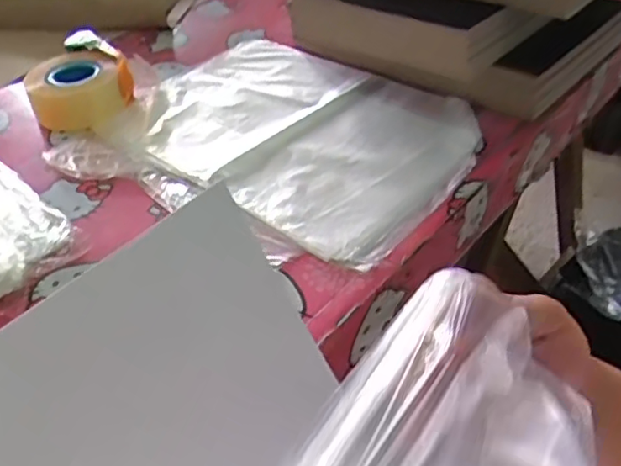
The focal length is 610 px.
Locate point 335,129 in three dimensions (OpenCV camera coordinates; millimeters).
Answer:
(29, -118, 702)

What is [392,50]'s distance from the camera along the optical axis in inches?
27.57

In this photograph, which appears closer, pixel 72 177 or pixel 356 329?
pixel 356 329

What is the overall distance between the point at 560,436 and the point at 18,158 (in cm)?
69.5

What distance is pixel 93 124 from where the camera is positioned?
2.458 feet

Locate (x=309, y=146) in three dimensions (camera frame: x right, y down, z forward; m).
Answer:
(-0.001, -0.097, 0.687)

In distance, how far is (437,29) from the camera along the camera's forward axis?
635 millimetres

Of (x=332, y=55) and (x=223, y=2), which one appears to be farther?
(x=223, y=2)

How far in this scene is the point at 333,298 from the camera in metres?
0.535

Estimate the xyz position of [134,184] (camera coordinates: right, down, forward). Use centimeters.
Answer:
(-19.4, -5.3, 65.9)

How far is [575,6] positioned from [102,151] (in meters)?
0.582

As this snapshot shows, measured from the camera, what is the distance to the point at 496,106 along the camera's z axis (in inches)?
29.54

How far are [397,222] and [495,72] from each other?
0.220 metres

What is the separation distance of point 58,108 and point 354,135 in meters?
0.374

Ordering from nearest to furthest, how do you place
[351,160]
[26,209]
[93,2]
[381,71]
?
1. [26,209]
2. [351,160]
3. [381,71]
4. [93,2]

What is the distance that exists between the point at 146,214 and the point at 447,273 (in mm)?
434

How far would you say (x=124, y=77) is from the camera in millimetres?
780

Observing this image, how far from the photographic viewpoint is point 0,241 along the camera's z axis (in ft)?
1.772

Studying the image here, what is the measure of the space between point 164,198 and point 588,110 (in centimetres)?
59.2

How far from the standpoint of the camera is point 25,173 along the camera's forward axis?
700 millimetres

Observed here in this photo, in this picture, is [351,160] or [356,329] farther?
[351,160]

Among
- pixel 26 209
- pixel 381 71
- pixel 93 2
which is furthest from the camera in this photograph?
pixel 93 2

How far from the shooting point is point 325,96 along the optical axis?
774mm
